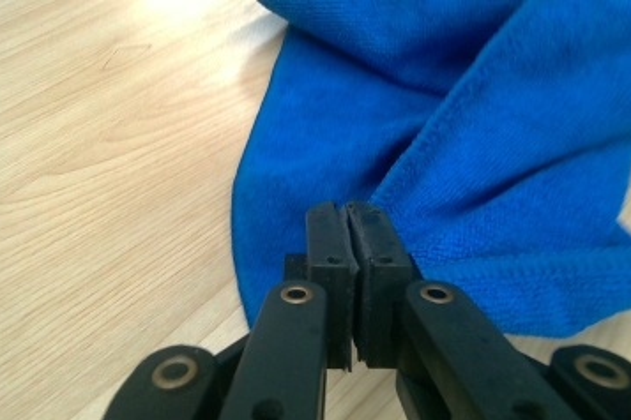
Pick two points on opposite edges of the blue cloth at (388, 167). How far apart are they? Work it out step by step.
Actual size ~ 17.2 cm
Opposite edges: (239, 167), (630, 167)
Size in the image = 630 - 239 = 391 px
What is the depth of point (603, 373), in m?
0.056
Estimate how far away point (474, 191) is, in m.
0.147
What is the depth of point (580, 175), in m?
0.161
